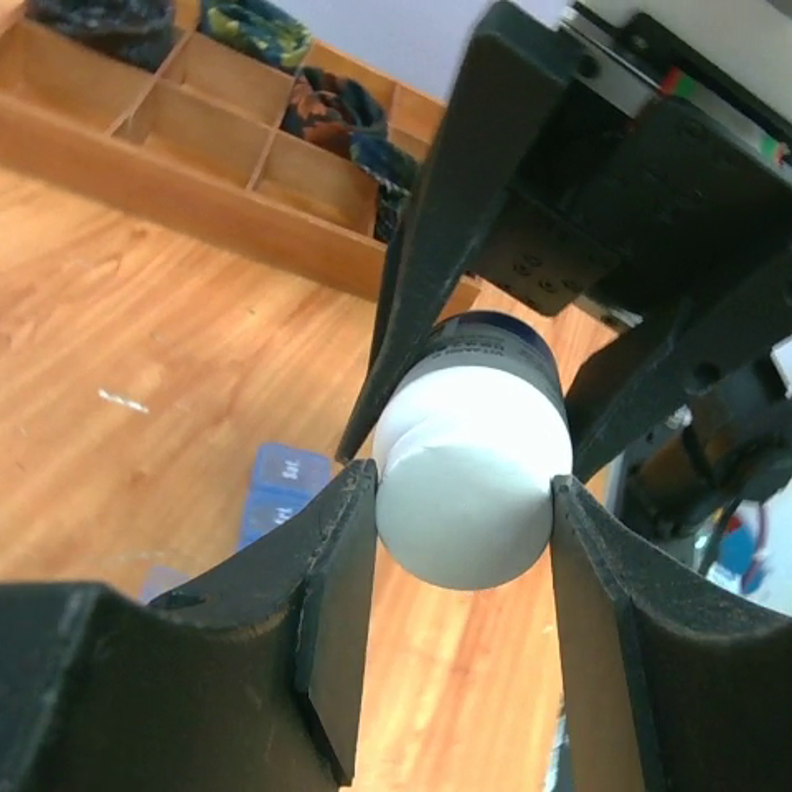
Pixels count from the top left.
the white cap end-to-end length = 5 cm
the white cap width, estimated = 4 cm
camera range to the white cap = 13 cm
